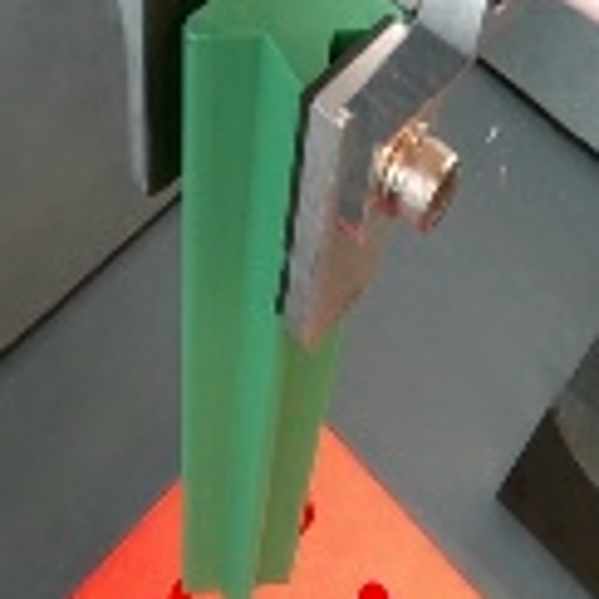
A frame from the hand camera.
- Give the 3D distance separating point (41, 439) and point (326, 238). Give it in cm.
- 34.4 cm
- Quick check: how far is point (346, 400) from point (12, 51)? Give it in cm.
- 25.1 cm
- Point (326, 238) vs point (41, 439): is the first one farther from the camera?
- no
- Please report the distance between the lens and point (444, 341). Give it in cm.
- 50.4 cm
